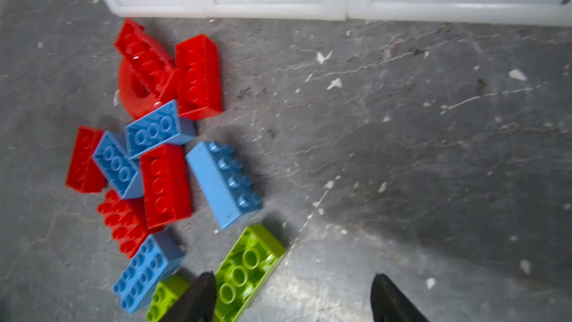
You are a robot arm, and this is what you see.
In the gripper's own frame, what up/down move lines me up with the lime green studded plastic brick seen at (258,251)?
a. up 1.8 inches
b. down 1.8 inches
b.
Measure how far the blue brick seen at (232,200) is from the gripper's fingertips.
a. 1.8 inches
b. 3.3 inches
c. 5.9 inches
b.
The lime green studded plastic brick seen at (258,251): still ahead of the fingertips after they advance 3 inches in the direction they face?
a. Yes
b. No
b.
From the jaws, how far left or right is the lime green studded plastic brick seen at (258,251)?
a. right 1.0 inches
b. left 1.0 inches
b.
